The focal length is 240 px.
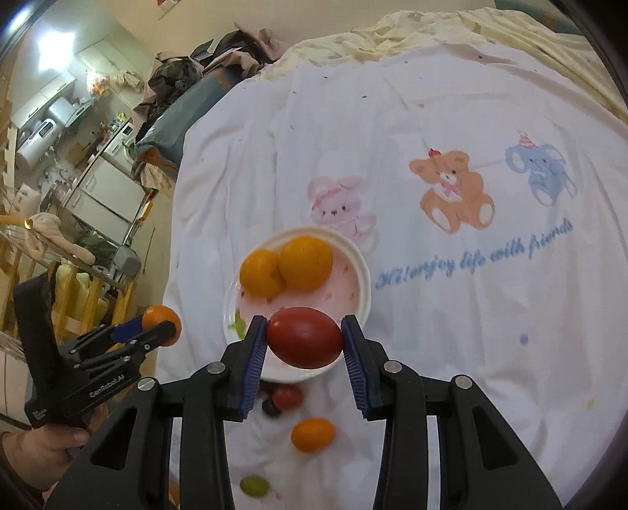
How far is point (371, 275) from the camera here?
0.881 feet

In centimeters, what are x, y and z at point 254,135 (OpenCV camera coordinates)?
(-11.9, -30.1, 51.4)

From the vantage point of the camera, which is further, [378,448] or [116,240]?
[116,240]

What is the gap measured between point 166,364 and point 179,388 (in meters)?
0.32

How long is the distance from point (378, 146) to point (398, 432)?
380 millimetres

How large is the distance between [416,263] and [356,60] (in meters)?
0.70

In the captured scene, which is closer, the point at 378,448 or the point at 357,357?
the point at 357,357

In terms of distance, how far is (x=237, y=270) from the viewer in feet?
1.11

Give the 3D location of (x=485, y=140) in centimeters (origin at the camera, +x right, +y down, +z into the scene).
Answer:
(26.9, -17.9, 25.0)

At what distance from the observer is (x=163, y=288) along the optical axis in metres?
1.31

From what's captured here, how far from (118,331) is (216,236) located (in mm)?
249

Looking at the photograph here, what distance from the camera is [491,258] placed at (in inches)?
8.08

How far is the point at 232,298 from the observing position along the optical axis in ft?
1.06

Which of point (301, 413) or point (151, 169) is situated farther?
point (151, 169)

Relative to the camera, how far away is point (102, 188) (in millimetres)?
1718

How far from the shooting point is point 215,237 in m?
0.40

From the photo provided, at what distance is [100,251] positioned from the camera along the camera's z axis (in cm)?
164.9

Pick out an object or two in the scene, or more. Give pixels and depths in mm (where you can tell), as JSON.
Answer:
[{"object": "green fruit", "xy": [254, 485]}, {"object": "white sheet", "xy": [451, 118], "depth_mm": 293}, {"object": "orange kumquat", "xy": [313, 434], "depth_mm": 187}, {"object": "dark fruit", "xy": [270, 408], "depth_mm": 238}, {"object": "dark red tomato", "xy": [304, 337], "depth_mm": 109}, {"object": "small red tomato", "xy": [287, 396], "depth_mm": 230}]
